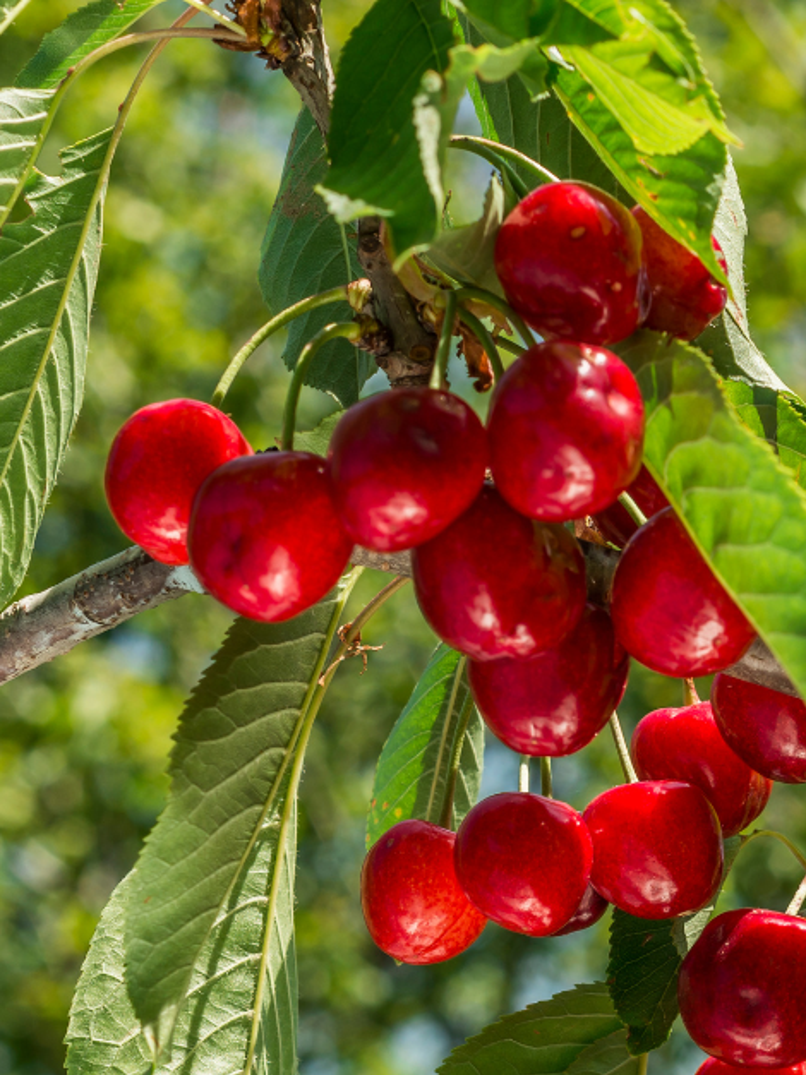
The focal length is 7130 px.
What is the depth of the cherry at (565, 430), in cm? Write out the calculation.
Edges: (560, 341), (560, 522)
Real size ≈ 2.8 cm
Apparent size = 522 - 341 = 181 px
Depth = focal length · real size / apparent size = 7130 · 2.8 / 181 = 110.3 cm
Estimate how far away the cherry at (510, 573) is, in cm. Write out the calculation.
Edges: (412, 573), (586, 573)
Real size ≈ 2.7 cm
Apparent size = 586 - 412 = 174 px
Depth = focal length · real size / apparent size = 7130 · 2.7 / 174 = 110.6 cm
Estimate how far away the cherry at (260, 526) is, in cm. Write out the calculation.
Edges: (270, 451), (270, 622)
Real size ≈ 2.7 cm
Apparent size = 622 - 451 = 171 px
Depth = focal length · real size / apparent size = 7130 · 2.7 / 171 = 112.6 cm
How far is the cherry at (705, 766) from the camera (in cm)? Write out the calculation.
Edges: (650, 711), (742, 830)
Real size ≈ 2.5 cm
Apparent size = √((742 - 650)² + (830 - 711)²) = 150 px
Depth = focal length · real size / apparent size = 7130 · 2.5 / 150 = 118.8 cm
